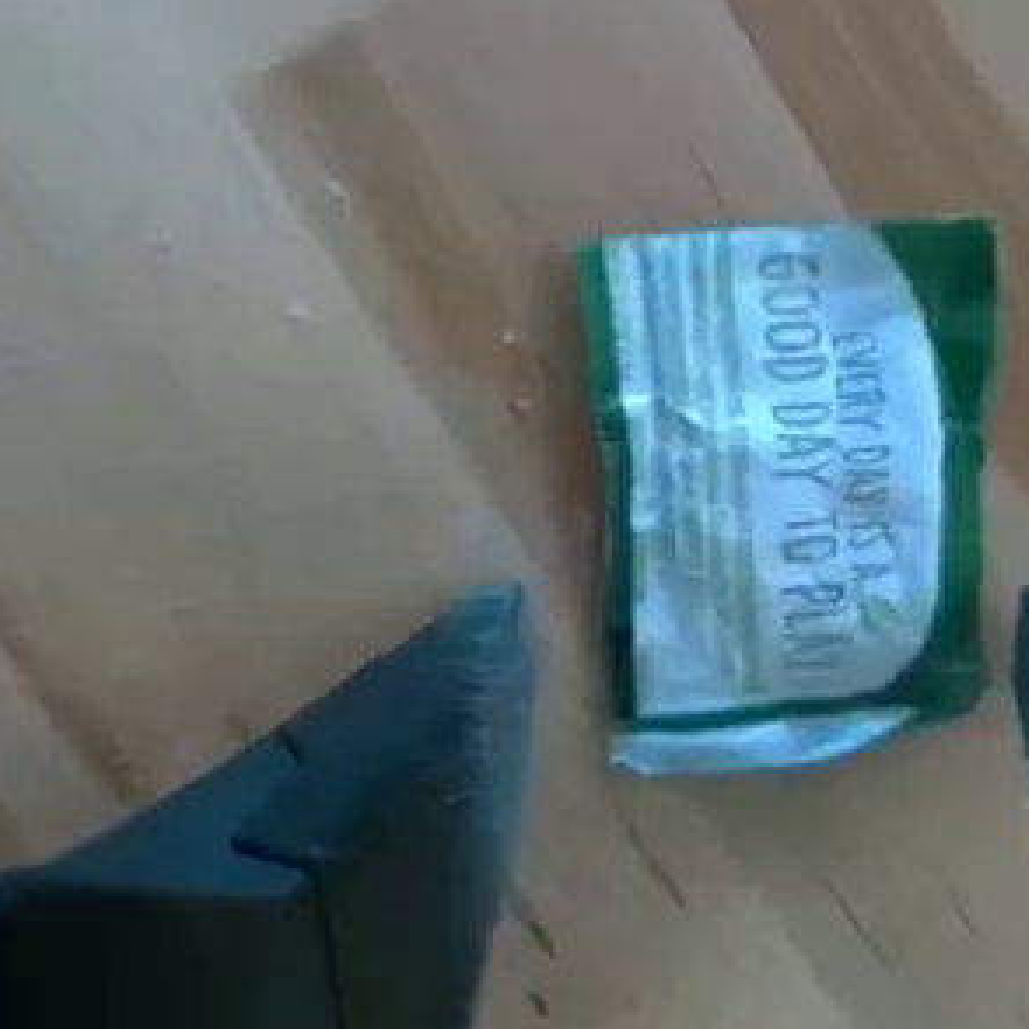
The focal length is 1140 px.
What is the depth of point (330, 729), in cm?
7.6
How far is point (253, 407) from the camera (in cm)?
10.4
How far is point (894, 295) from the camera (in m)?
0.107
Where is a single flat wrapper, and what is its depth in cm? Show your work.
Location: (792, 488)
Endpoints: (783, 226), (819, 760)
Apparent size = √((819 − 783)² + (760 − 226)²) = 535 px
Physical size ≈ 5.2 cm
Distance from the camera = focal length × physical size / apparent size = 1140 × 5.2 / 535 = 11.1 cm
